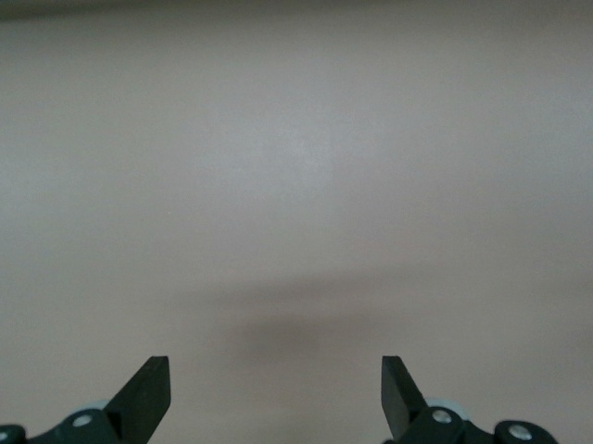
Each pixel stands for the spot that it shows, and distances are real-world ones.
[INFO] Euclidean distance pixel (571,61) to pixel (137,151): 27.6 inches
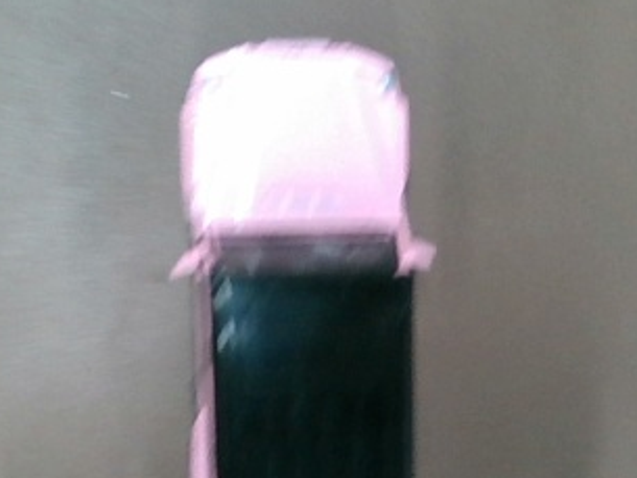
[INFO] Euclidean distance pixel (404,30) to pixel (420,418): 3.8 inches
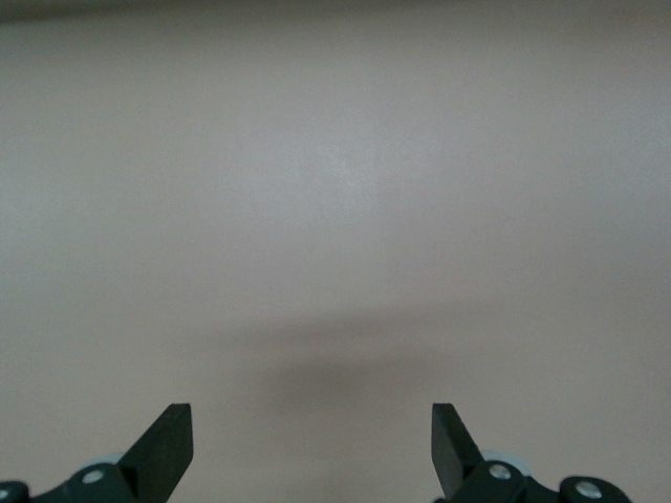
[INFO] Euclidean distance pixel (346,226) to pixel (473,72): 10.9 inches
